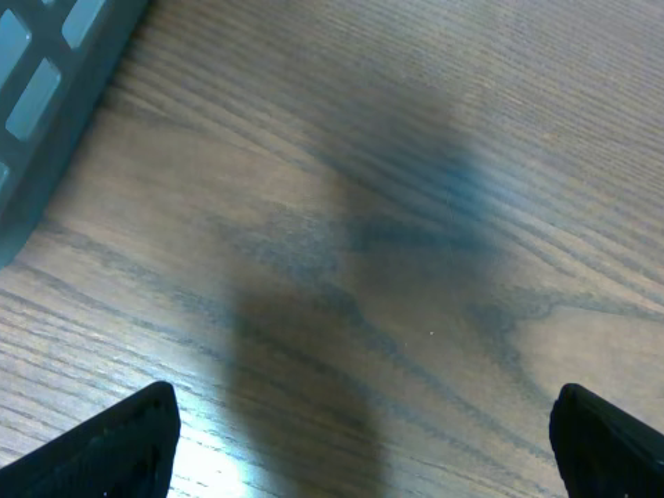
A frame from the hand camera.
What is the depth value of the grey plastic basket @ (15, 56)?
13.2 cm

If I wanted my jaws lined up with the grey plastic basket, how far would I slide sideways?
10.2 cm left

